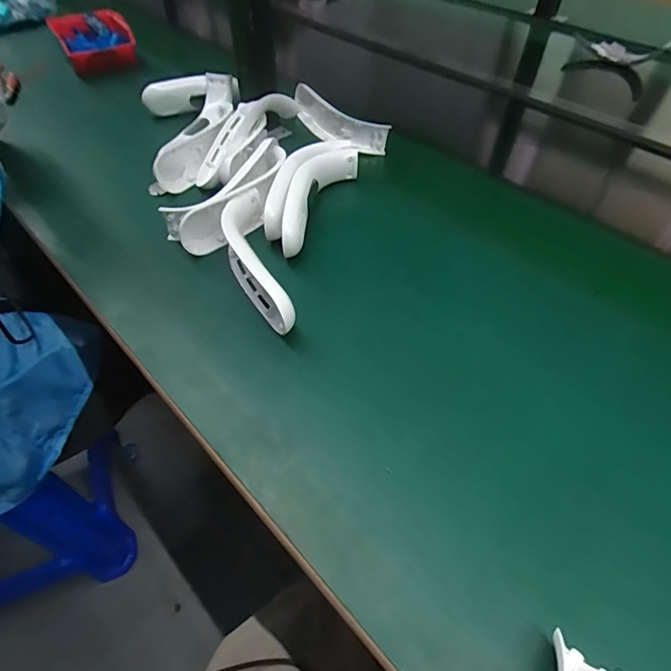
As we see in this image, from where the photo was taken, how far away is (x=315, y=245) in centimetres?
51.0

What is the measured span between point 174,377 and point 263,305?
4.31 inches

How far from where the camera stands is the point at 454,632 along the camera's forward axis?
272 millimetres

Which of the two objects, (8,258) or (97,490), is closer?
(8,258)

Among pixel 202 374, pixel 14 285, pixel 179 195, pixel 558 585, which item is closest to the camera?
pixel 558 585

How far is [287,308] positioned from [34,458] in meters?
0.653

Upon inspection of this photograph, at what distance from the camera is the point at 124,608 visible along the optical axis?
937 mm

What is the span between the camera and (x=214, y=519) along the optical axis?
41.84 inches

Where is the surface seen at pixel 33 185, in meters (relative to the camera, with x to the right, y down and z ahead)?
(-0.463, -0.230, 0.675)

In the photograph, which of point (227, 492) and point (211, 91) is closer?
point (211, 91)

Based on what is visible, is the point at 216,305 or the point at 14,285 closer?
the point at 216,305

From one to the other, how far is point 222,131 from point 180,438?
821mm

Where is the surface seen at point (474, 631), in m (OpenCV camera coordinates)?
(0.086, 0.183, 0.272)

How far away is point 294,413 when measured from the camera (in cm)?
37.1

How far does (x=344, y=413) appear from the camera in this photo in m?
0.383

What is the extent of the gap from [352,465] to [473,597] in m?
0.117

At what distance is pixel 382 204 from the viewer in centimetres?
60.5

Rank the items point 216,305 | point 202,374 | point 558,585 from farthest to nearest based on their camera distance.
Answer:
point 216,305, point 202,374, point 558,585

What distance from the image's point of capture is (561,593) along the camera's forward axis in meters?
0.291

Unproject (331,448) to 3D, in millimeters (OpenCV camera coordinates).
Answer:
(-3, 90, 351)

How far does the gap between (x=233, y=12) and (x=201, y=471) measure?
961 mm

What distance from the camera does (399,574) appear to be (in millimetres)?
292

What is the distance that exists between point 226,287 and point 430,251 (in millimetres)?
273
